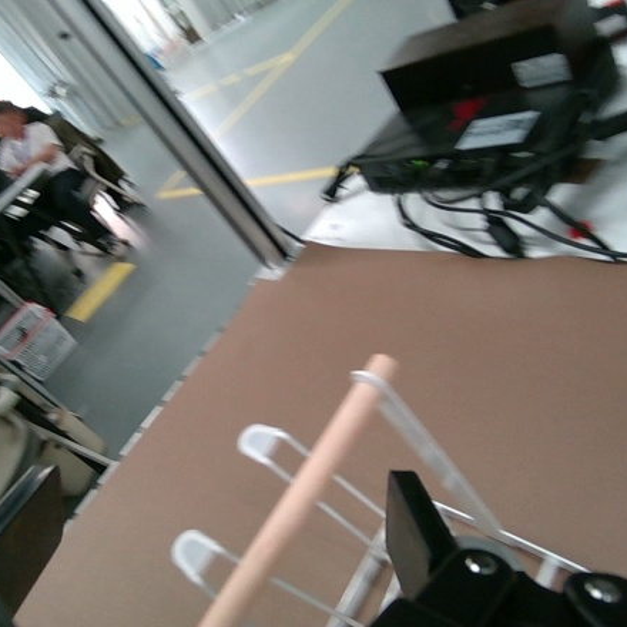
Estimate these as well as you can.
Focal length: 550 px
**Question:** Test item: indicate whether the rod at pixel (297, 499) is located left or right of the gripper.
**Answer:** right

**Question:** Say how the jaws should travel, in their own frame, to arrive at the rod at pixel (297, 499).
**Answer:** Right by 26mm; down by 32mm; forward by 67mm

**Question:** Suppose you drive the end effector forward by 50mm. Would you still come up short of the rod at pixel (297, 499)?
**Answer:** Yes

